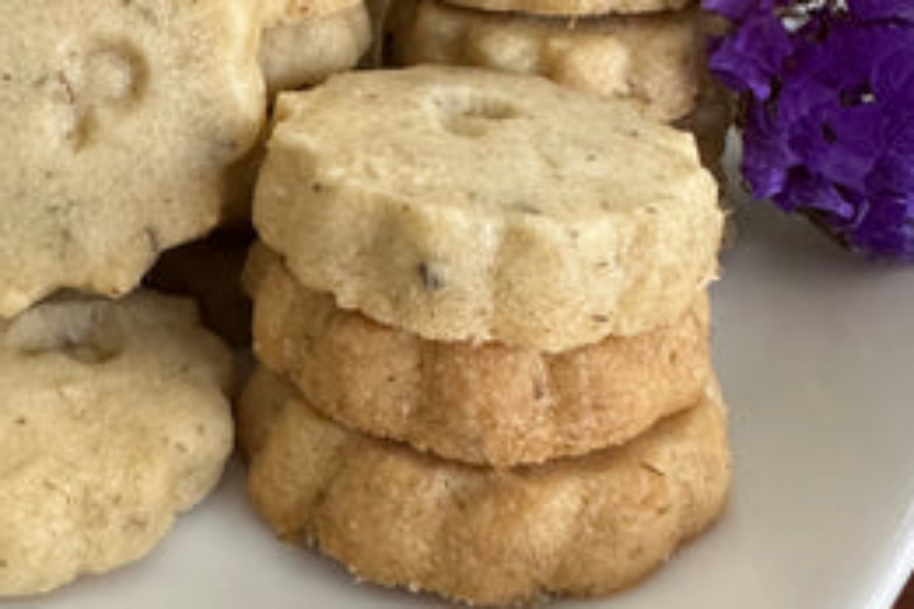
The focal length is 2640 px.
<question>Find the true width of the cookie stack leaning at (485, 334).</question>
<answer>roughly 5.4 centimetres</answer>
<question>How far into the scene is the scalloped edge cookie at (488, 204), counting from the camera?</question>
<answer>roughly 28.3 centimetres</answer>
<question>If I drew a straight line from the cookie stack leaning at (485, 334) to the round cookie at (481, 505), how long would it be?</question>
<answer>roughly 1.8 centimetres</answer>
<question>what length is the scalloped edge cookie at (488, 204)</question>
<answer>roughly 5.0 centimetres</answer>
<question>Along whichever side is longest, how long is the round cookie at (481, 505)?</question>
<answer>roughly 5.0 centimetres</answer>
